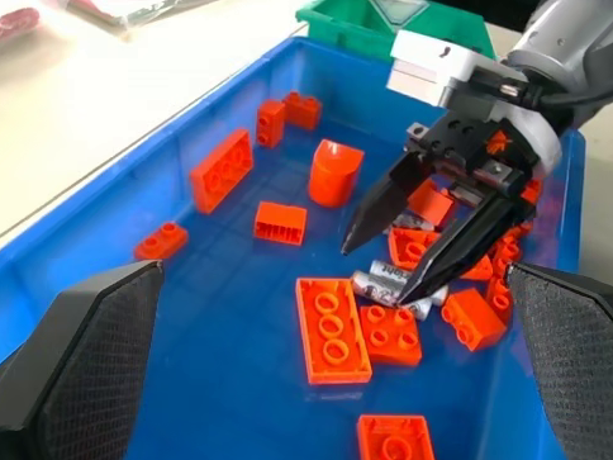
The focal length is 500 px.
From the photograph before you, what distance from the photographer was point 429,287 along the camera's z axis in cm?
25.8

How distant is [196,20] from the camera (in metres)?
0.54

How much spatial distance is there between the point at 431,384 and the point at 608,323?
187mm

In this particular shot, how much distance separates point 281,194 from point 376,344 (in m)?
0.13

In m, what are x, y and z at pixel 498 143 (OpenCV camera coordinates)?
(0.098, -0.044, 0.257)

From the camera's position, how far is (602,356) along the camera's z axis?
0.07 metres

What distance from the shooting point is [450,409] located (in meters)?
0.24

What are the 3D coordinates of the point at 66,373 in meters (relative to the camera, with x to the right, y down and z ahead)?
(-0.030, 0.018, 0.061)

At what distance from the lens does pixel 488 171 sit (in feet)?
0.83

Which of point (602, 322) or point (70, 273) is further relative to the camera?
point (70, 273)

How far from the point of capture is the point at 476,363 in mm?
260

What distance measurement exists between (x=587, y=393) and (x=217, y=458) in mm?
174

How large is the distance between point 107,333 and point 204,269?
0.21 meters

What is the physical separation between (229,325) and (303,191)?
11.8 centimetres

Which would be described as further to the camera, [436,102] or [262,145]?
[262,145]

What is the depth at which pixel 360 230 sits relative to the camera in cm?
29.1

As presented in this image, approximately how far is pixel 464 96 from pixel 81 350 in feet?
0.70

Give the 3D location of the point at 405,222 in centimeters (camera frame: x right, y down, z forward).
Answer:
(6.3, -0.5, 31.9)

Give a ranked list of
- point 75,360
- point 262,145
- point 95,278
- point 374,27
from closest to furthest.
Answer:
1. point 75,360
2. point 95,278
3. point 262,145
4. point 374,27

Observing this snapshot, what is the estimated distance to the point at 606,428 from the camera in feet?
0.23

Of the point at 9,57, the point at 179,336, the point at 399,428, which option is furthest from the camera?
the point at 9,57

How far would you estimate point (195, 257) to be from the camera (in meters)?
0.29

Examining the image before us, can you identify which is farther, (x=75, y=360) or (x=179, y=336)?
(x=179, y=336)
